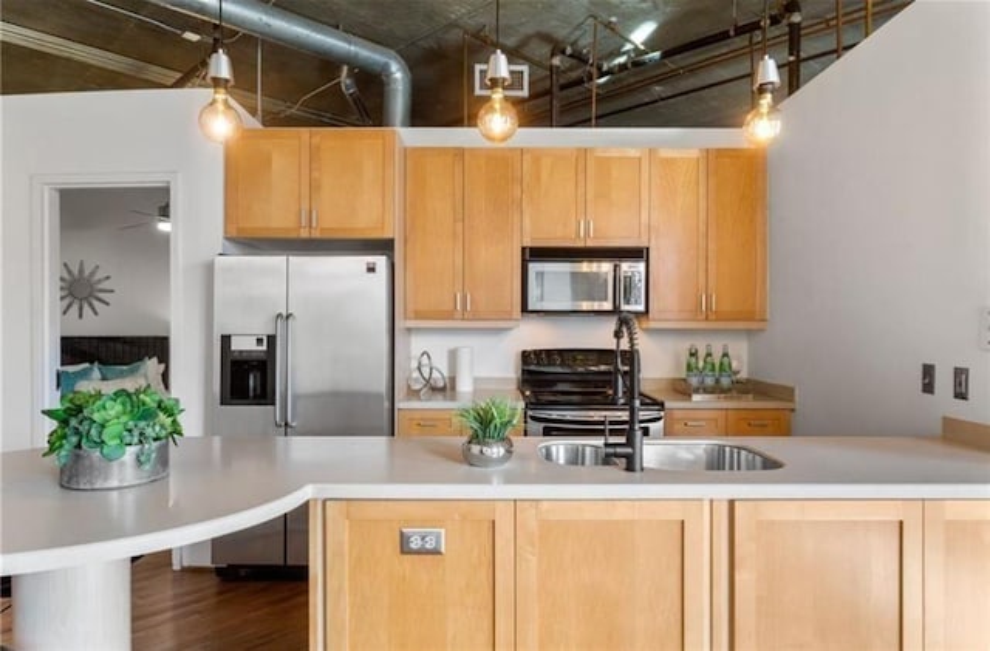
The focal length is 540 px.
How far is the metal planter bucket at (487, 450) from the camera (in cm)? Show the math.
Endpoints: (462, 453), (513, 451)
Real size ≈ 14.6 cm
Apparent size = √((513 - 462)² + (453 - 451)²) = 51 px
Distance = focal length · real size / apparent size = 540 · 14.6 / 51 = 154.6 cm
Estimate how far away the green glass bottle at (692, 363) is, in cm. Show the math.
Endpoints: (690, 344), (694, 388)
Real size ≈ 28.7 cm
Apparent size = √((694 - 690)² + (388 - 344)²) = 44 px
Distance = focal length · real size / apparent size = 540 · 28.7 / 44 = 352.2 cm
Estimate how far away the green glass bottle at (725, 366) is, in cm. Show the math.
Endpoints: (724, 344), (726, 388)
Real size ≈ 28.7 cm
Apparent size = √((726 - 724)² + (388 - 344)²) = 44 px
Distance = focal length · real size / apparent size = 540 · 28.7 / 44 = 352.2 cm
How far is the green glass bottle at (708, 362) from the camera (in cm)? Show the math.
Endpoints: (709, 344), (708, 386)
Real size ≈ 27.7 cm
Apparent size = √((709 - 708)² + (386 - 344)²) = 42 px
Distance = focal length · real size / apparent size = 540 · 27.7 / 42 = 356.1 cm
